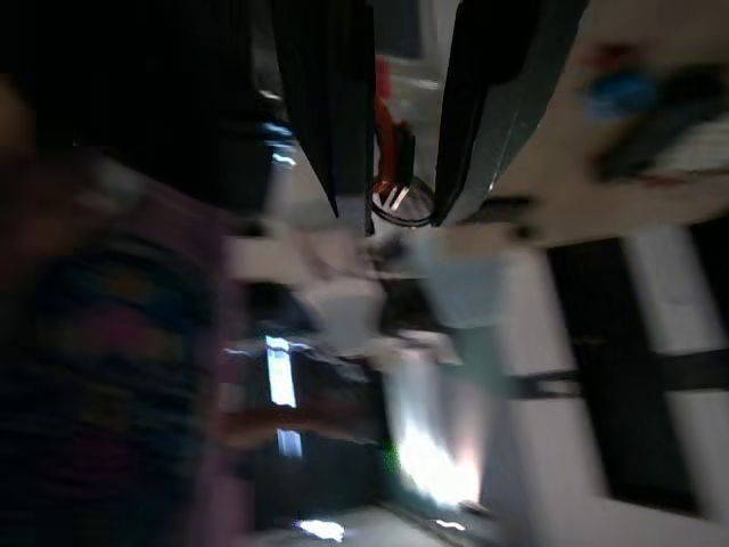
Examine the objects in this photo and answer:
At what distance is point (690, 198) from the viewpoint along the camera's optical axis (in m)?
0.943

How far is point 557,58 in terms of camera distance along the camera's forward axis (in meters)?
0.066

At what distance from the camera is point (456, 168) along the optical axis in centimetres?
8.5

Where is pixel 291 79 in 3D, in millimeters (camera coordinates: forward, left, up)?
(71, 12, 32)

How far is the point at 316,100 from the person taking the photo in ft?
0.232

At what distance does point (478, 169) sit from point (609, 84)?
489 millimetres

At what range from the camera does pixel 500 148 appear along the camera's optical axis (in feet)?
0.259

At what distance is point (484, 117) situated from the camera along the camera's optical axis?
7.2cm

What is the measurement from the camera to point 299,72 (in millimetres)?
69

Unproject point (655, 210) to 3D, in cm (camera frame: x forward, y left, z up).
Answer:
(99.1, -63.8, 16.2)

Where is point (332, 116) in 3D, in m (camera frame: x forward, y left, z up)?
(0.071, 0.006, 0.026)

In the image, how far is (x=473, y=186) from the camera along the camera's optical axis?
0.087 meters

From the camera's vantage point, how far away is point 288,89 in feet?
0.240
